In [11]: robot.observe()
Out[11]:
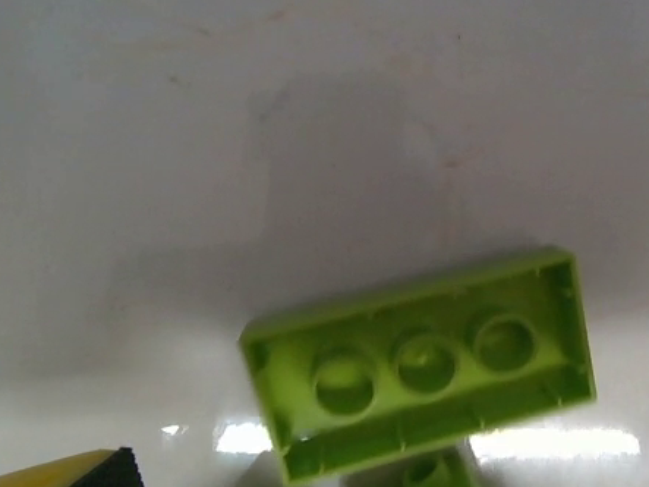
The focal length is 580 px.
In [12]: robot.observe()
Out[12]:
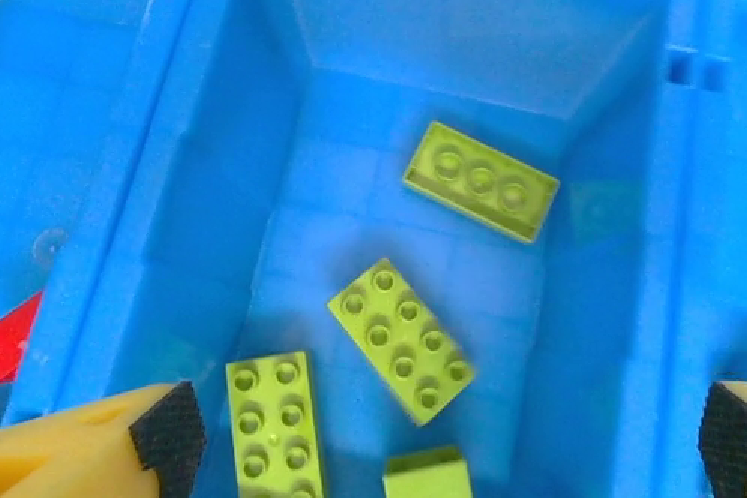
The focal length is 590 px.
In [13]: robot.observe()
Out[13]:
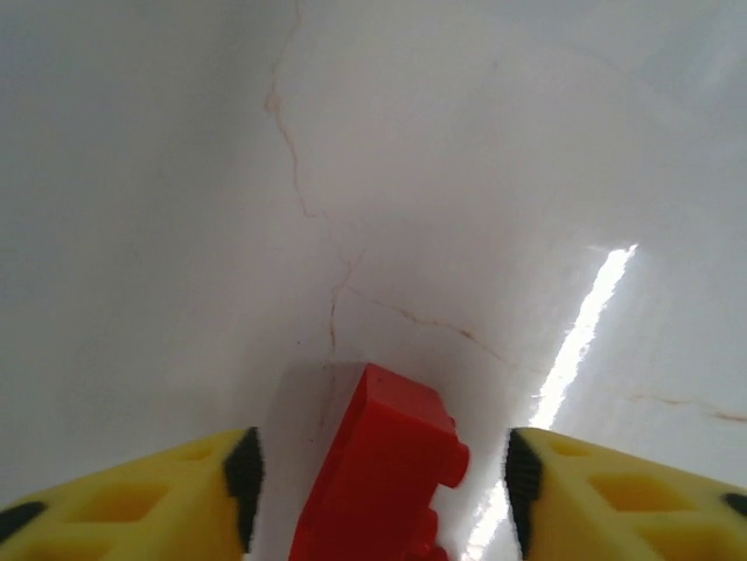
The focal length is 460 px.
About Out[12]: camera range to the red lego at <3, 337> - 217 mm
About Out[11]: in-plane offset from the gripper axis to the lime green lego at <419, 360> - left: 0 mm, then up: 5 mm
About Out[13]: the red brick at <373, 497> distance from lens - 89 mm
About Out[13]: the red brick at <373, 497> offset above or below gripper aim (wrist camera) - down: 5 mm
